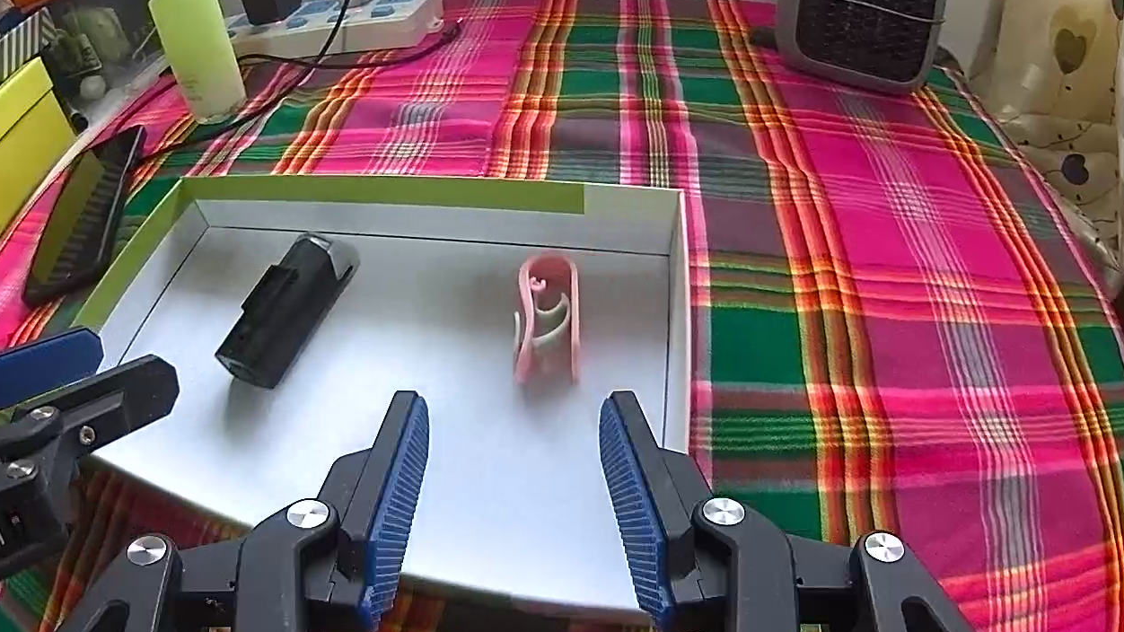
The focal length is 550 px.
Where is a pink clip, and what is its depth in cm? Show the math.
Position in the image: (545, 317)
Opposite edges: (547, 370), (548, 252)
Size in pixels = √((548 - 547)² + (370 - 252)²) = 118 px
True size ≈ 4.4 cm
Depth = focal length × true size / size in pixels = 550 × 4.4 / 118 = 20.5 cm
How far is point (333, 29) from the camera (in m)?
0.379
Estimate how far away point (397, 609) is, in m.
0.141
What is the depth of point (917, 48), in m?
0.265
